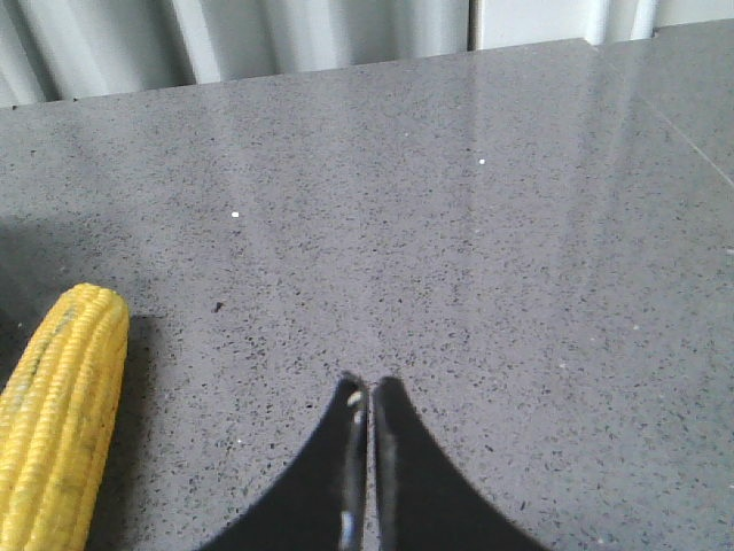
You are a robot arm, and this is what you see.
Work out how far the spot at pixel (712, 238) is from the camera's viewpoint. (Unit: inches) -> ~13.8 inches
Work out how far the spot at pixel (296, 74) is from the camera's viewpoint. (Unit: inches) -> ~23.5 inches
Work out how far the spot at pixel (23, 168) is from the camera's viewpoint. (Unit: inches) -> ~19.2 inches
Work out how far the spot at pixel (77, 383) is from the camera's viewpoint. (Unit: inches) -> ~9.9 inches
